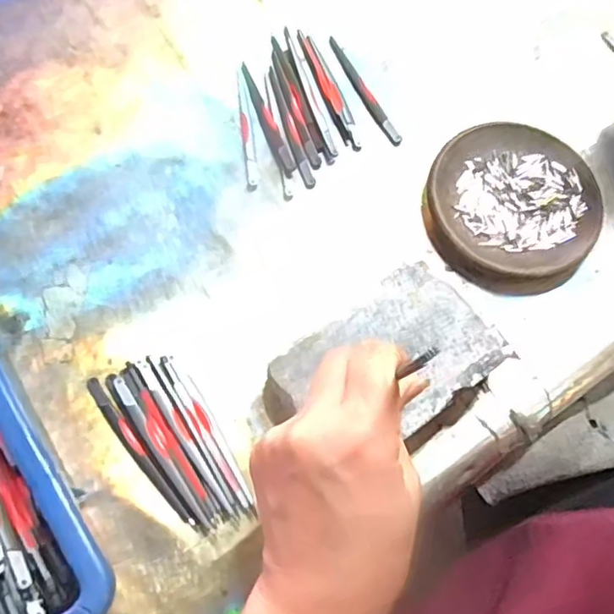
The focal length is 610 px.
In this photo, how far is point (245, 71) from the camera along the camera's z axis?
1.471 feet

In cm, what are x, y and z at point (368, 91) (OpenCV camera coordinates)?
(4.5, -15.7, 44.4)

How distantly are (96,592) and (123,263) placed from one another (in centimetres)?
20.3

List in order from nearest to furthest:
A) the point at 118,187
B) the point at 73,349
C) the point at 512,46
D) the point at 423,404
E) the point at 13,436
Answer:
the point at 13,436 → the point at 423,404 → the point at 73,349 → the point at 118,187 → the point at 512,46

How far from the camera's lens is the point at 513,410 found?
1.221ft

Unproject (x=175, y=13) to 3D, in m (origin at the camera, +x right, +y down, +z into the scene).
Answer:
(-0.102, -0.227, 0.471)

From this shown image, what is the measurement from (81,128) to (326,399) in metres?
0.30

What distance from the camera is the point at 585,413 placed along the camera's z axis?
430mm

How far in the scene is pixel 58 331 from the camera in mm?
384

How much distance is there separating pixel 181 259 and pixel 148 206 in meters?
0.05

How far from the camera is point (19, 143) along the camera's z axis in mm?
430

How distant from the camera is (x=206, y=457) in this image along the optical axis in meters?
0.36

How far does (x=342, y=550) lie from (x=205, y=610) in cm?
13.9

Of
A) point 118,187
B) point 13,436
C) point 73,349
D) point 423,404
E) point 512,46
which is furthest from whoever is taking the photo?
point 512,46

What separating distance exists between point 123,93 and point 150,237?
0.12m

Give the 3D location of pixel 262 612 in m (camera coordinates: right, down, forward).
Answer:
(-0.018, 0.126, 0.250)

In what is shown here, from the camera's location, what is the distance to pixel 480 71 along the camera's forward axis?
0.46 m

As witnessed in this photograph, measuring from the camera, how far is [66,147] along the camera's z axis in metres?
0.43

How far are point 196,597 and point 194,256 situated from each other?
0.20 m

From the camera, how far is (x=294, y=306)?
1.302 ft

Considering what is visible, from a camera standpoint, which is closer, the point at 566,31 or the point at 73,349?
the point at 73,349

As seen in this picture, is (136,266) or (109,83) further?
(109,83)

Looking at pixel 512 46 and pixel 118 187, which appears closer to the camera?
pixel 118 187
